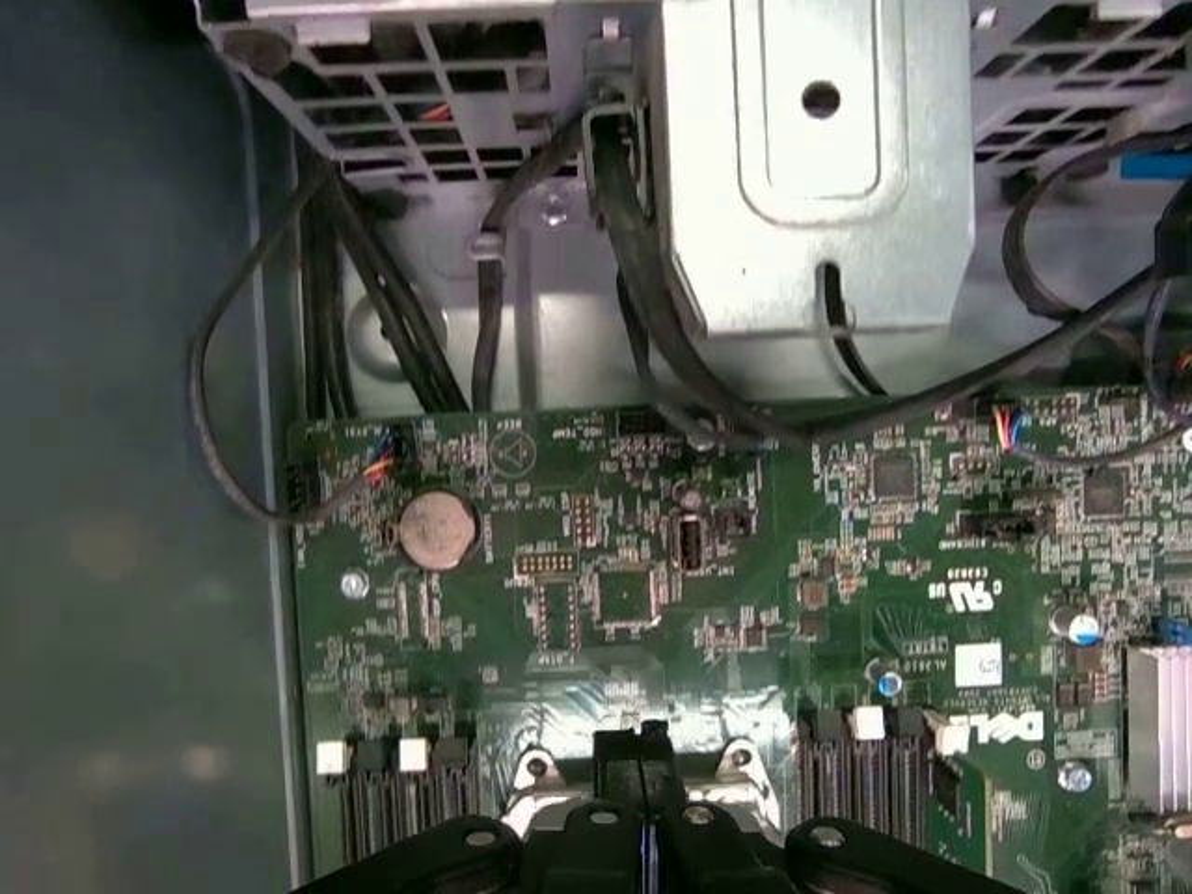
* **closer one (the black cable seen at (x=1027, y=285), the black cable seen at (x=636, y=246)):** The black cable seen at (x=636, y=246)
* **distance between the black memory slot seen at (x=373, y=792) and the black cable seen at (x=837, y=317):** 0.169 m
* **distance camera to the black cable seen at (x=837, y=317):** 0.116 m
